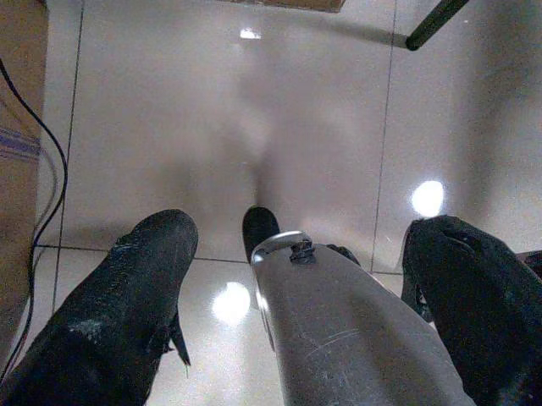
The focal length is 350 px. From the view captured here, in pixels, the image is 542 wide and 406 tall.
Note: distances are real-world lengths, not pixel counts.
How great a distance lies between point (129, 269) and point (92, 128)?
589 mm

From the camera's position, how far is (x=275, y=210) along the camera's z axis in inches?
24.22

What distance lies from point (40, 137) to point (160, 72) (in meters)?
0.222

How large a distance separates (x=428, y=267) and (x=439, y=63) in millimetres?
651

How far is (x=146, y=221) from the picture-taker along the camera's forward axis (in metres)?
0.088

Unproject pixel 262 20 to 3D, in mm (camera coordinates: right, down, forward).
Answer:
(-20, -310, 586)

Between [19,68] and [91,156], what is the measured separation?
0.504 feet

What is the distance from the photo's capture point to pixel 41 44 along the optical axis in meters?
0.545

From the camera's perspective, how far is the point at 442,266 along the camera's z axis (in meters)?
0.083

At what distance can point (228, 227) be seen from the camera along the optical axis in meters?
0.602

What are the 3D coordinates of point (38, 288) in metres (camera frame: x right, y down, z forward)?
(-0.391, 0.144, 0.570)

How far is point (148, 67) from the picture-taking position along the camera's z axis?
57.5 cm

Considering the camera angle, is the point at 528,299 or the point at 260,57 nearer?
the point at 528,299

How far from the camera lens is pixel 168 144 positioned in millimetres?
584

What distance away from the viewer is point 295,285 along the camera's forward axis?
7.13 inches

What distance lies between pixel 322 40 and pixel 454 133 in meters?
0.295

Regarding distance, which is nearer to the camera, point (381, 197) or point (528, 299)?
point (528, 299)

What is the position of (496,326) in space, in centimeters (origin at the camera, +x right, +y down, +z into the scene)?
(4.3, 2.4, 6.6)

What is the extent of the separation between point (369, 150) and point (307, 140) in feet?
0.370

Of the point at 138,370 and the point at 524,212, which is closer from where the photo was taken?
the point at 138,370

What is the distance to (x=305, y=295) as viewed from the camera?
0.536ft
